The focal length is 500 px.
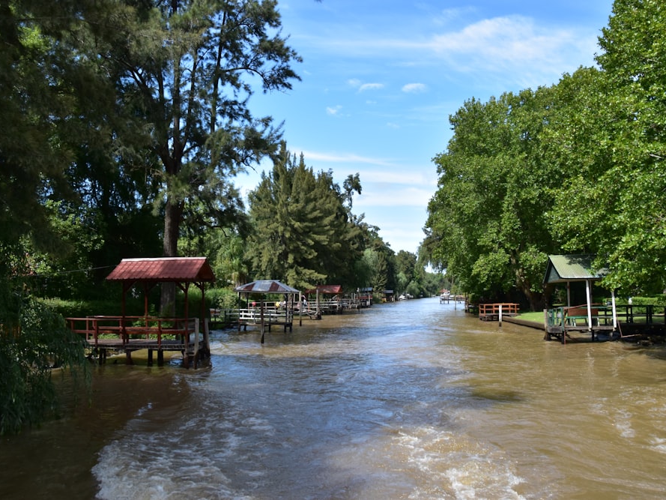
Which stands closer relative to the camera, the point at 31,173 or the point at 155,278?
the point at 31,173

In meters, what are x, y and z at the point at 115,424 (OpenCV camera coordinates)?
(-4.39, 3.53, 10.05)

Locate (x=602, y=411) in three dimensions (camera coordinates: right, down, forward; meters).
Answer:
(5.81, 3.47, 10.70)

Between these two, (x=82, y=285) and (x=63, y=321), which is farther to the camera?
(x=82, y=285)

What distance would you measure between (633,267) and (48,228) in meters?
14.4

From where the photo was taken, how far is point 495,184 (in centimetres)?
3368

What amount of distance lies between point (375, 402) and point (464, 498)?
5.54 meters

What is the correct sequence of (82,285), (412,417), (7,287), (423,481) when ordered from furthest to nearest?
(82,285)
(412,417)
(7,287)
(423,481)

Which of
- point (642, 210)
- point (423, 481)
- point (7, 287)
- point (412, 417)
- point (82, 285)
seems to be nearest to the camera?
point (423, 481)

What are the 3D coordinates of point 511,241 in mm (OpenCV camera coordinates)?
(12144, -609, 33833)

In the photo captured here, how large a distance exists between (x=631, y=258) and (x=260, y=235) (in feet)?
130

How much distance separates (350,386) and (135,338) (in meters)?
10.3

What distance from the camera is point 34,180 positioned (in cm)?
801

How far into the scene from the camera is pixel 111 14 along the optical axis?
884 cm

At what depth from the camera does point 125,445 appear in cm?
873

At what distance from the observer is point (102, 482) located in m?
7.08

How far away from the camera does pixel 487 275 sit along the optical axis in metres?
35.1

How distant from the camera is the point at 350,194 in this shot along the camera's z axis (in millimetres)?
78061

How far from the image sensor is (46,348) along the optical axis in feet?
29.2

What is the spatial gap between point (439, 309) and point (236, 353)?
1856 inches

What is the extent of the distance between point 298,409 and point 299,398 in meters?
1.13

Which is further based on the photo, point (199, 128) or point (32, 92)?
point (199, 128)

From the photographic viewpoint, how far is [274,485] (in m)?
7.05
